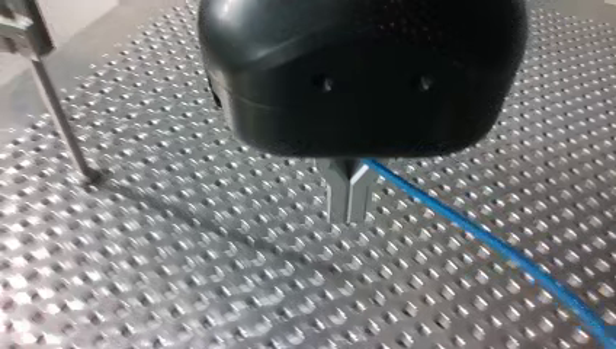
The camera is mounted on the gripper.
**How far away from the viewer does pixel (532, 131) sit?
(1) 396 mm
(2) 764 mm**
1

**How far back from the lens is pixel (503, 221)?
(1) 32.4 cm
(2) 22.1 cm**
1

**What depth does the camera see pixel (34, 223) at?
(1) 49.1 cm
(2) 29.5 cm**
2

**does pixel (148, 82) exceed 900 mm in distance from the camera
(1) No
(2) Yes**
1

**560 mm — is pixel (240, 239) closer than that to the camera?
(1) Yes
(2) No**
1

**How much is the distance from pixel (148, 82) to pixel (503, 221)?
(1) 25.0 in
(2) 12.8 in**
2

